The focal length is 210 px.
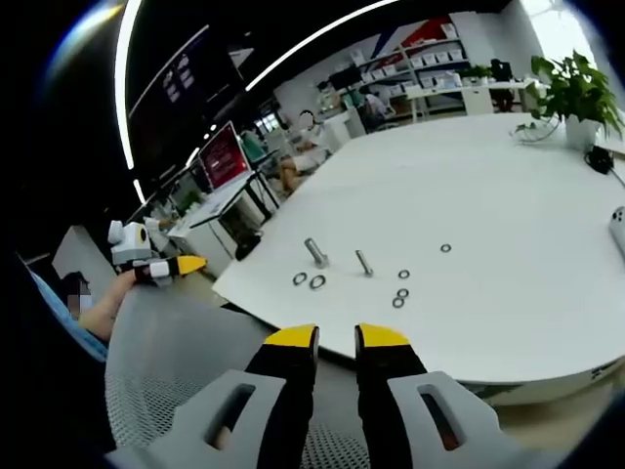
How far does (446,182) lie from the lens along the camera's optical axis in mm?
456

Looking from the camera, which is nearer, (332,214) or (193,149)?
(332,214)

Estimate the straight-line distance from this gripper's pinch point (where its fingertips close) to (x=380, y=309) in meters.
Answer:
0.190

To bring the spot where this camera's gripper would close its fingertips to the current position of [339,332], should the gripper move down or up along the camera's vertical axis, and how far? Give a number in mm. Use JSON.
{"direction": "down", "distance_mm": 96}

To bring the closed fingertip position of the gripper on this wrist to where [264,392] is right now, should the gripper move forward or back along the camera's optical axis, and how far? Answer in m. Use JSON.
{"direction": "back", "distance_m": 0.076}

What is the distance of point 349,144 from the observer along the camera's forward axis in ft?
4.025

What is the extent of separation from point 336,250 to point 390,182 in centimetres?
28.7

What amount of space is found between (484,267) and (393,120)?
184.48 inches

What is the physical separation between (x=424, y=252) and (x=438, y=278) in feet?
0.215

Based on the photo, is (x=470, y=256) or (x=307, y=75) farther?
(x=307, y=75)

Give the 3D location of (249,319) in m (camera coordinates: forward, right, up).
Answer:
(0.411, -0.172, -0.188)

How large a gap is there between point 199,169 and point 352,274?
485.7 cm

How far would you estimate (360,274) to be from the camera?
0.372 metres

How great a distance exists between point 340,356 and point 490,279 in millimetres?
250

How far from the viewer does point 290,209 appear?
780 mm

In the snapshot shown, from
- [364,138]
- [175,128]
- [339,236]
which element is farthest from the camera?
[175,128]

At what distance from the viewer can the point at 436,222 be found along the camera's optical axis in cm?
37.5

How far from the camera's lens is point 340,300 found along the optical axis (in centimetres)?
34.5

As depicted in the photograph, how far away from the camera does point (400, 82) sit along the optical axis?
12.976 feet

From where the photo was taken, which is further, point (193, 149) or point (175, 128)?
point (193, 149)

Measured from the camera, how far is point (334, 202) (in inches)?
25.54

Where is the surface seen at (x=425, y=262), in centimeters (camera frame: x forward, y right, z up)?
(31.9, 16.6, -4.7)

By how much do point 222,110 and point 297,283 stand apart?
500.4 centimetres

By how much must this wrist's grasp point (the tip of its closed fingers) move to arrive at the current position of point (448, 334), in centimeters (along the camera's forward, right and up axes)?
(8.2, 14.6, -7.3)

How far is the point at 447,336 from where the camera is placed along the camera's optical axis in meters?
0.208

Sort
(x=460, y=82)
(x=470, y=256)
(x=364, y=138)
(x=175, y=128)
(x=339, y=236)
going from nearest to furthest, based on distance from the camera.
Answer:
1. (x=470, y=256)
2. (x=339, y=236)
3. (x=364, y=138)
4. (x=460, y=82)
5. (x=175, y=128)

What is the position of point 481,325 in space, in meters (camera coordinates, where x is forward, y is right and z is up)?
(0.190, 0.200, -0.117)
